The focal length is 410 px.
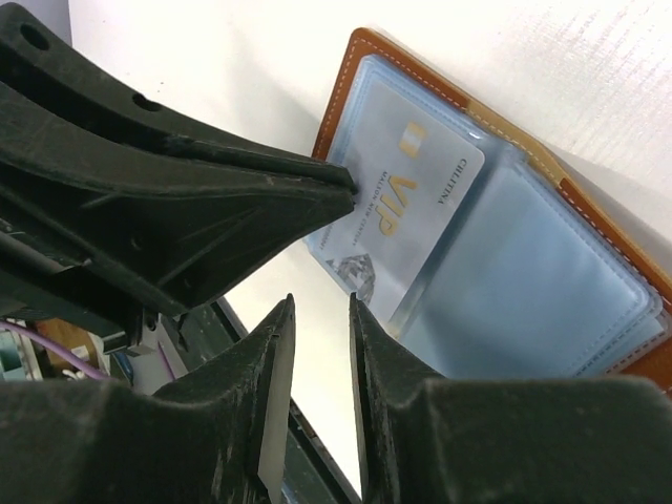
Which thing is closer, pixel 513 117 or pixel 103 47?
pixel 513 117

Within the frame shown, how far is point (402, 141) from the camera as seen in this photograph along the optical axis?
0.147m

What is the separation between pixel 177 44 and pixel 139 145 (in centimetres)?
18.5

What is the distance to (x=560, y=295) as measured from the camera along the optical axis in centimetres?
11.9

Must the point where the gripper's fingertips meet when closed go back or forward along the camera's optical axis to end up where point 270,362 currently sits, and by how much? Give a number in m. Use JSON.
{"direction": "back", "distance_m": 0.056}

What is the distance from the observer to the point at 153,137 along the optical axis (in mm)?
135

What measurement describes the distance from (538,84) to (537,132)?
0.014m

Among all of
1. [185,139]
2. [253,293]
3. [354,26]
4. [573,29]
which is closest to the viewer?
[573,29]

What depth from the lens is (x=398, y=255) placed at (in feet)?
0.532

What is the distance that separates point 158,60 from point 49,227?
0.249 m

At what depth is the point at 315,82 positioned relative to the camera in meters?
0.190

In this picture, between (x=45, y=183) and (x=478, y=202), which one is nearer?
(x=45, y=183)

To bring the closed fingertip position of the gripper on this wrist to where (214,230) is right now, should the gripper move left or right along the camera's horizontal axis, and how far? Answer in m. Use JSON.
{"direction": "left", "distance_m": 0.039}

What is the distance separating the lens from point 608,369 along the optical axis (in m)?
0.117

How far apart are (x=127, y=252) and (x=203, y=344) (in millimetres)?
278

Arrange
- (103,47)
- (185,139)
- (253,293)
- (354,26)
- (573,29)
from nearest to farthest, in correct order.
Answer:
(573,29), (185,139), (354,26), (253,293), (103,47)

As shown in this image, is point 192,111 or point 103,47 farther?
point 103,47

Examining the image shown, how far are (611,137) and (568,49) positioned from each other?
0.088 feet

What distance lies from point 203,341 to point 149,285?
264 mm

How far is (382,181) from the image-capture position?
0.158 m

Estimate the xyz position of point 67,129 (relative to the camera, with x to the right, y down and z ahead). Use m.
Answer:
(-0.073, -0.034, 0.110)

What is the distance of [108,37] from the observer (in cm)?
37.7

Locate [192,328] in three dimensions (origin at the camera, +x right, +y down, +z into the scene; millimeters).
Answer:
(-142, 72, 400)

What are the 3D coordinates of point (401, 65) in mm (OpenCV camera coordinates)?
(23, -68, 149)

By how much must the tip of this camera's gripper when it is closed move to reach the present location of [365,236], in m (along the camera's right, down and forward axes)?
(0.017, -0.027, 0.024)

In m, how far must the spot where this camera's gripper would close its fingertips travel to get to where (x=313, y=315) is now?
0.092

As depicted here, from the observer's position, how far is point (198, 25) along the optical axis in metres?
0.254
